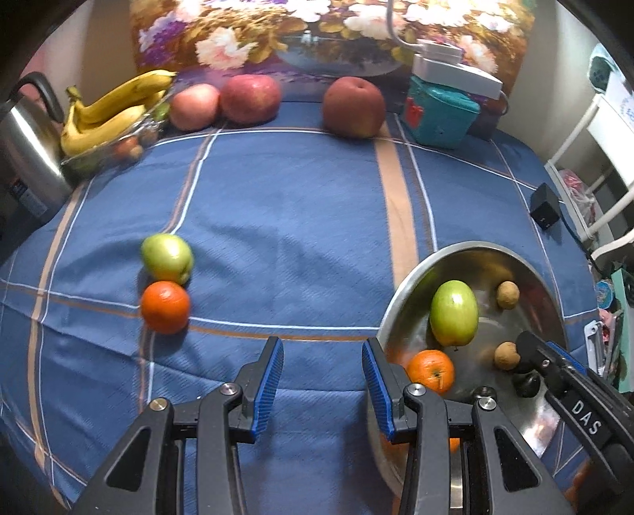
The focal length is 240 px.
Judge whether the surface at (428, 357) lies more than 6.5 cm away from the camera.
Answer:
yes
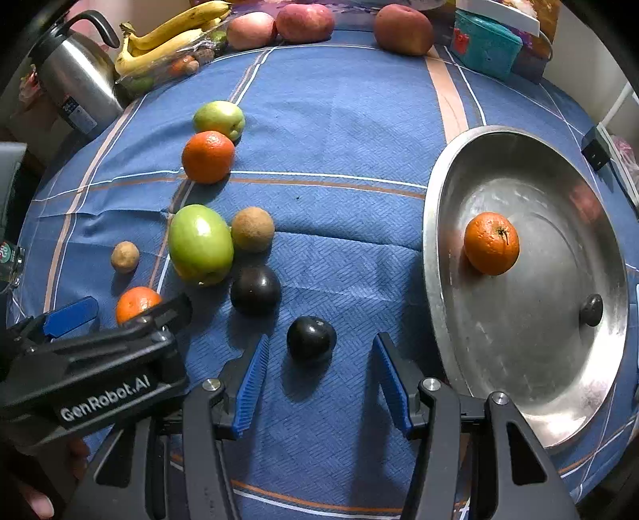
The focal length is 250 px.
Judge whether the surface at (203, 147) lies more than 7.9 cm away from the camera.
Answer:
yes
